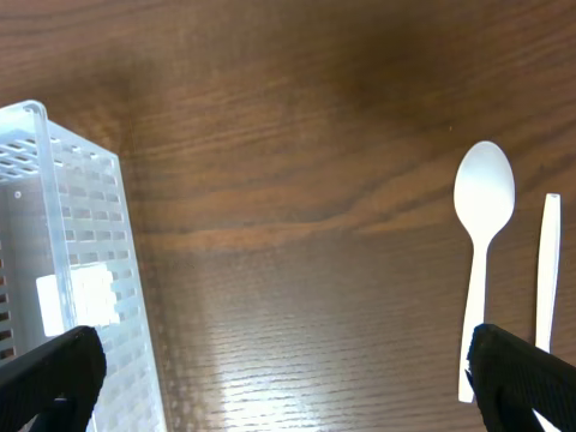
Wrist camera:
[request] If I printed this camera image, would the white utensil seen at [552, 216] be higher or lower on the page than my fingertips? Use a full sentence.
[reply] The white utensil seen at [552, 216] is higher in the camera image.
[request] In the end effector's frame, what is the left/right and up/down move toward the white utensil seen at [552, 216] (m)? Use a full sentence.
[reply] To line the gripper up with the white utensil seen at [552, 216] in its own frame, it should move 0.174 m to the right and 0.032 m down.
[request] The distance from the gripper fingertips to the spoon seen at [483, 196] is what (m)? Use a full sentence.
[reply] The separation between the fingertips and the spoon seen at [483, 196] measures 0.210 m.
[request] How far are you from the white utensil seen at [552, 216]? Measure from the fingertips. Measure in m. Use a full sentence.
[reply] The white utensil seen at [552, 216] sits 0.234 m from the gripper's fingertips.
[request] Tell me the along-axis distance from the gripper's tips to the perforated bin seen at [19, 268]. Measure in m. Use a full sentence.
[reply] The approach depth from the fingertips to the perforated bin is about 0.183 m.
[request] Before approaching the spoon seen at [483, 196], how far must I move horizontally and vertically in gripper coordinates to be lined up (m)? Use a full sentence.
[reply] To center the spoon seen at [483, 196] on the tool axis, the gripper moves 0.131 m to the right and 0.022 m down.
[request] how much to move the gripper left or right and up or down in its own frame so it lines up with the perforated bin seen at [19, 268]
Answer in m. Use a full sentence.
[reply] The in-plane displacement from the gripper axis to the perforated bin seen at [19, 268] amounts to 0.202 m to the left and 0.092 m down.
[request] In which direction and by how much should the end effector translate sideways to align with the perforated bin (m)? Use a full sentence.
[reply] The left/right gap between the gripper fingers and the perforated bin measures 0.202 m to the left.
